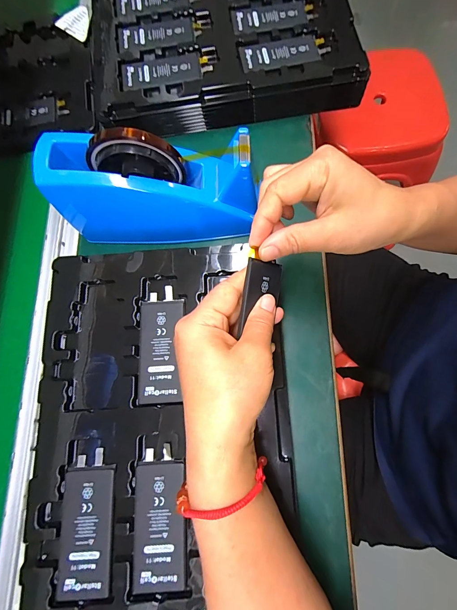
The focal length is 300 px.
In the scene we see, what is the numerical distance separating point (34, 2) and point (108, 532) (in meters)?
0.89

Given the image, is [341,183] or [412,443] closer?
[341,183]

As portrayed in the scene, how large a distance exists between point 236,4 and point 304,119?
0.17 meters

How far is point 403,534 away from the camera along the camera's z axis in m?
0.37

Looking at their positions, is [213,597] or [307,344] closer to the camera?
[213,597]

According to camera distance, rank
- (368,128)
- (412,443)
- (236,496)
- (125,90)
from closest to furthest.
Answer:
1. (236,496)
2. (412,443)
3. (125,90)
4. (368,128)

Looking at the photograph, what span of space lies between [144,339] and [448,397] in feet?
0.95

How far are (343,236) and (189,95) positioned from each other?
0.948ft

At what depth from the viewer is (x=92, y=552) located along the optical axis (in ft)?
0.85

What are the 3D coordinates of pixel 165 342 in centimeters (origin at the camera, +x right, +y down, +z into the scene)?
(-5.8, 3.7, 29.5)

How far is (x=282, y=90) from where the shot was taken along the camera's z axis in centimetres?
36.0

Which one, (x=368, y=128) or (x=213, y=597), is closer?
(x=213, y=597)

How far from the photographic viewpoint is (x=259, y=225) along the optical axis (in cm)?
22.0

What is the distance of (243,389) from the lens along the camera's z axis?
17.7 cm

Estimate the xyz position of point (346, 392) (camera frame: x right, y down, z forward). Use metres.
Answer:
(0.225, 0.165, 0.539)

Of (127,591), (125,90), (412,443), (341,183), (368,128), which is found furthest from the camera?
(368,128)

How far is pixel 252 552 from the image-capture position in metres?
0.18

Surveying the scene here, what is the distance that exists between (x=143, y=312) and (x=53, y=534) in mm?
200

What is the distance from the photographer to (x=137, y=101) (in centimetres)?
37.6

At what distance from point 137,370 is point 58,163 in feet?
0.72

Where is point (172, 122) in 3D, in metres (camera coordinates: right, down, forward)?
(-0.068, -0.230, 0.390)

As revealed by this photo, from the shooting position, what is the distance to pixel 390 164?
68.2 cm

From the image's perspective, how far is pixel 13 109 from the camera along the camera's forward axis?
44.4cm
